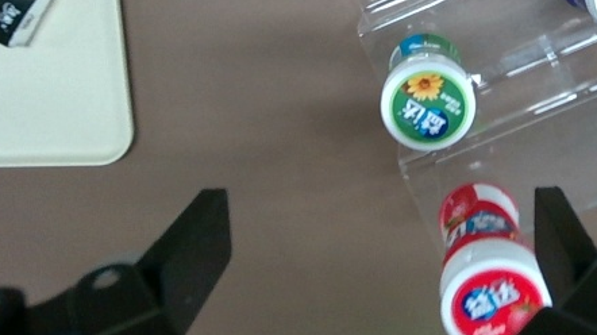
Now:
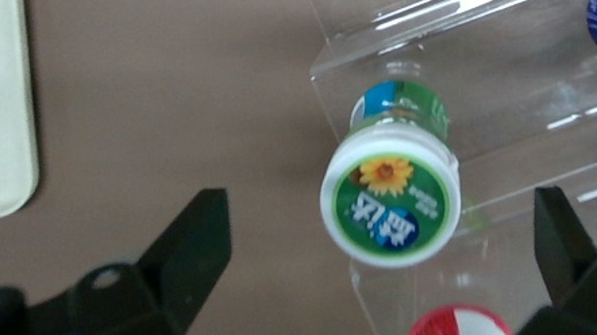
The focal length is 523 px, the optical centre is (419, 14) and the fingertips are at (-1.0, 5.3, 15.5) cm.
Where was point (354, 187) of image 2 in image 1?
[404, 95]
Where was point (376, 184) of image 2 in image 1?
[418, 93]
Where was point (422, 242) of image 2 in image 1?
[450, 132]
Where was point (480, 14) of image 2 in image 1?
out of view
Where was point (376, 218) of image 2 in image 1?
[419, 116]
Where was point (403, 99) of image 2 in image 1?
[429, 43]
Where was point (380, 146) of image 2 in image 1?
[419, 67]
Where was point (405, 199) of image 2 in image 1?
[438, 102]
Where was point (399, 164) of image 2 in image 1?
[433, 78]
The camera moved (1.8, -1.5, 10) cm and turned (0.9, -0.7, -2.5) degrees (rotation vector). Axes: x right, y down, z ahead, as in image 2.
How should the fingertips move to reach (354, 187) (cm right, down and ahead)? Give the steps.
In image 1: (404, 95)
Lens distortion: small
With the camera's turn undone = (404, 95) rotated by (-0.9, 0.7, 2.5) degrees = (407, 103)
Shift in y = 103 − 187 = -84 px
Pixels from centre = 103 − 14 = 89 px
Depth = (focal length × move down − pixels from centre × move ahead) ÷ shift = (523 × (-1.5) − 89 × 10) ÷ (-84) = (-784.5 − 890) ÷ (-84) = -1674.5 ÷ (-84) = 19.9 cm
Right of the camera = (x − centre x) × depth ÷ focal length = (354 − 419) × 19.9 ÷ 523 = -2.5 cm
Down from the camera = (y − centre y) × depth ÷ focal length = (187 − 14) × 19.9 ÷ 523 = 6.6 cm
Offset = (right, down, depth) − fingertips = (-2.5, 6.6, 19.9) − (-1.0, 5.3, 15.5) = (-1.5, 1.3, 4.4) cm
Is that point where the fingertips would close? no
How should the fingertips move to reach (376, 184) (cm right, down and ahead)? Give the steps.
In image 1: (418, 93)
Lens distortion: small
With the camera's turn undone = (418, 93) rotated by (-0.9, 0.7, 2.5) degrees = (421, 101)
Shift in y = 101 − 184 = -83 px
Pixels from centre = 101 − 14 = 87 px
Depth = (focal length × move down − pixels from centre × move ahead) ÷ shift = (523 × (-1.5) − 87 × 10) ÷ (-83) = (-784.5 − 870) ÷ (-83) = -1654.5 ÷ (-83) = 19.9 cm
Right of the camera = (x − centre x) × depth ÷ focal length = (376 − 419) × 19.9 ÷ 523 = -1.6 cm
Down from the camera = (y − centre y) × depth ÷ focal length = (184 − 14) × 19.9 ÷ 523 = 6.5 cm
Offset = (right, down, depth) − fingertips = (-1.6, 6.5, 19.9) − (-1.0, 5.3, 15.5) = (-0.6, 1.2, 4.4) cm
Is that point where the fingertips would close? no
